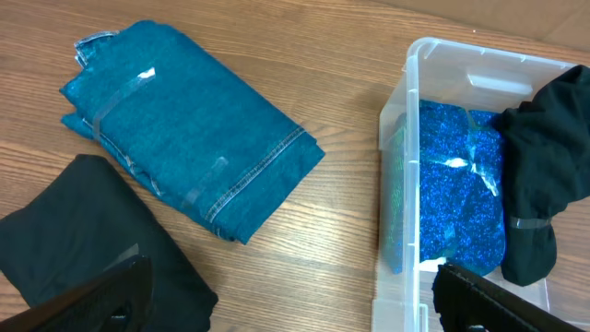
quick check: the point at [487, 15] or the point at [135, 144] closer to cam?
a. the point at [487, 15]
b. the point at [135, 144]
b

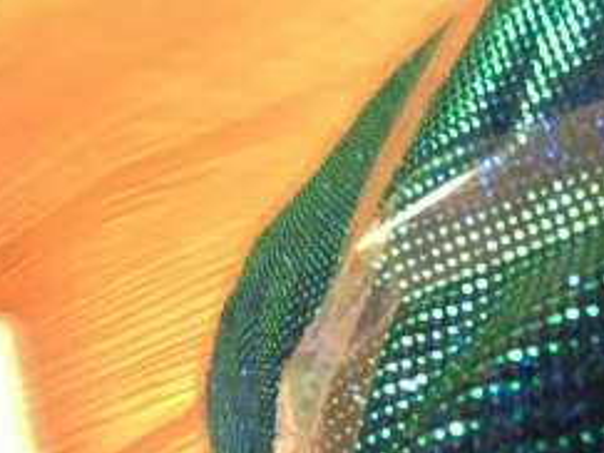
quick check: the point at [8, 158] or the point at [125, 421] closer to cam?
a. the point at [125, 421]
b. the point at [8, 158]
a

